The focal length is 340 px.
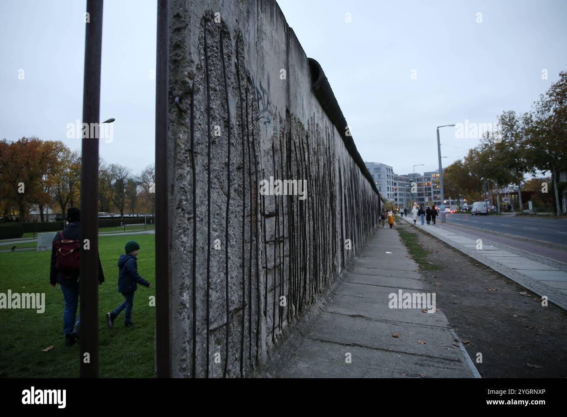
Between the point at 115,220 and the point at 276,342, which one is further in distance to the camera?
the point at 115,220

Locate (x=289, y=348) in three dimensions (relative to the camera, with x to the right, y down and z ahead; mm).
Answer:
(60, 1324, 3203)

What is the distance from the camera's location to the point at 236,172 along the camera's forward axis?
2.45 meters

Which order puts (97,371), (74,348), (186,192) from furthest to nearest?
(74,348)
(186,192)
(97,371)

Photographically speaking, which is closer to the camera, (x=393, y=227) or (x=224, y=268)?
(x=224, y=268)

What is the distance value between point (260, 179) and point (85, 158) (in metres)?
1.66

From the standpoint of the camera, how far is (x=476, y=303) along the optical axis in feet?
16.7

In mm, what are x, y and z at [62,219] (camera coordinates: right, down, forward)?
(-24004, 1159, 36688)

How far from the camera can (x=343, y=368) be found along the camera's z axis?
2.88 meters

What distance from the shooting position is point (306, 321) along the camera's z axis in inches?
154

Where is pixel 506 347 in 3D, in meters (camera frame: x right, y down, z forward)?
(2.28, 1.43, 3.46)

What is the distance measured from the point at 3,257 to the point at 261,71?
13865 mm

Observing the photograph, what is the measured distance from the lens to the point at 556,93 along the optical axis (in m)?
27.0

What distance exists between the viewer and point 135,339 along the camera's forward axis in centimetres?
397

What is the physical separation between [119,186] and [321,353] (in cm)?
4470

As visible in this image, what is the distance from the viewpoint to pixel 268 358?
9.35ft

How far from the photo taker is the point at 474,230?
1998 centimetres

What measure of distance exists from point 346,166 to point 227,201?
6761 millimetres

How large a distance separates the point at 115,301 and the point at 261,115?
176 inches

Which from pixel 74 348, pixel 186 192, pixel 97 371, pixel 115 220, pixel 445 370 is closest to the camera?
pixel 97 371

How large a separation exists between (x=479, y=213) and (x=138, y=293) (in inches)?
2219

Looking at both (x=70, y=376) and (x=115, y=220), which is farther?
(x=115, y=220)

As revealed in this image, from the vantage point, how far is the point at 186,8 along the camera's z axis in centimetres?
192
